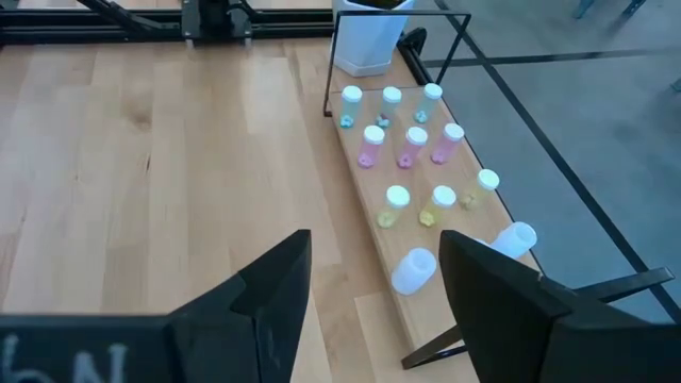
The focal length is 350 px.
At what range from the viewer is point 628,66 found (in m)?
2.521

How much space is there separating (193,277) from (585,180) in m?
2.029

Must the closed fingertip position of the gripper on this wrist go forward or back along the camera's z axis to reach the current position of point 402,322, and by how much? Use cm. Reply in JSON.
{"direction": "forward", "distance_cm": 27.0}

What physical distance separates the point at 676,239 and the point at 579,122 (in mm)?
784

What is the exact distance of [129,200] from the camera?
45.6 cm

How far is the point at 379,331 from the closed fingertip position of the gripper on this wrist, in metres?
0.338

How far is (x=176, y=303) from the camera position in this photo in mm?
394

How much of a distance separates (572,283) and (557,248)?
0.160 m

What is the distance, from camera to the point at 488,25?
2577mm

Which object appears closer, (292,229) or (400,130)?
(292,229)

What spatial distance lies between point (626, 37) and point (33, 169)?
3774 mm

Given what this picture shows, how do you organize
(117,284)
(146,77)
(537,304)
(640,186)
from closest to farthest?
(537,304), (117,284), (146,77), (640,186)

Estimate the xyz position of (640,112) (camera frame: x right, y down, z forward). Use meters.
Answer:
(1.961, -0.479, 2.218)

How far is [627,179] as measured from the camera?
6.066 feet

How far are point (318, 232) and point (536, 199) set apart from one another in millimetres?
1560

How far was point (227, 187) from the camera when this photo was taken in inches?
19.26

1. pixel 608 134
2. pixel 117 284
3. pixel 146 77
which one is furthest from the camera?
pixel 608 134

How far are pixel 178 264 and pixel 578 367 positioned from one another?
0.440 m

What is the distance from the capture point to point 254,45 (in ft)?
2.231

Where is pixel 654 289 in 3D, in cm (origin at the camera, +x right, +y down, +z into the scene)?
(136.7, 45.2, 147.5)

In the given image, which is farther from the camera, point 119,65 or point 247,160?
point 119,65

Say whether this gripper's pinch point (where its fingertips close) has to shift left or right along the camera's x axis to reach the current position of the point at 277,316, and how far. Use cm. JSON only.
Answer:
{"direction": "left", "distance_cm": 2.4}

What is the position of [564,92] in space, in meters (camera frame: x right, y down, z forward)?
(1.469, -0.612, 2.225)

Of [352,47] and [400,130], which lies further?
[352,47]

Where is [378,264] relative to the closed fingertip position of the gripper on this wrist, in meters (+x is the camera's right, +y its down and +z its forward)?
(0.041, 0.085, 0.347)

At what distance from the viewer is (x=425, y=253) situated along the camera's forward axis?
356mm

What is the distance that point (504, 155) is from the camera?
1.812 m
